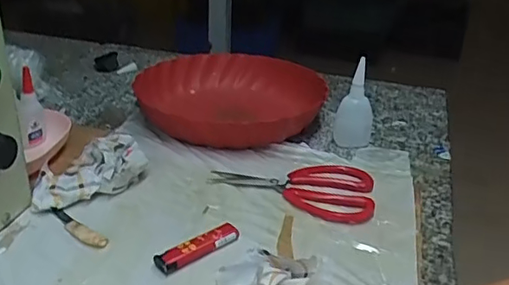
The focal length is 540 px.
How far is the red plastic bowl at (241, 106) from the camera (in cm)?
72.8
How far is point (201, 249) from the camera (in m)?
0.44
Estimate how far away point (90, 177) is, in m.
0.53
